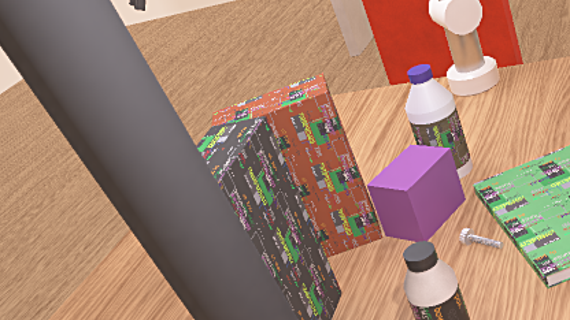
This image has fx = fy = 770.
Prompt: I'd like to know the distance between the block seen at (417, 193) and the bottle seen at (436, 302).
A) 37.5 cm
B) 21.2 cm
Response: B

Prompt: From where the camera is, is the block seen at (417, 193) the more distant one compared to the bottle seen at (436, 302)?
A) No
B) Yes
Response: B

Prompt: Find the distance between the spot at (313, 205) and the camera.
A) 51.2 cm
B) 91.2 cm
C) 162.7 cm
Response: B

Prompt: Is the camera closer to the spot at (413, 63) than to the spot at (461, 194)?
A) Yes
B) No
Response: B

Prompt: For the spot at (569, 144) and the spot at (377, 162), whose distance to the camera is larger?
A) the spot at (377, 162)
B) the spot at (569, 144)
Response: A

Prompt: depth of the spot at (414, 237) relative to the spot at (437, 283), how much more
A) 21.9 cm
B) 10.1 cm
Response: A

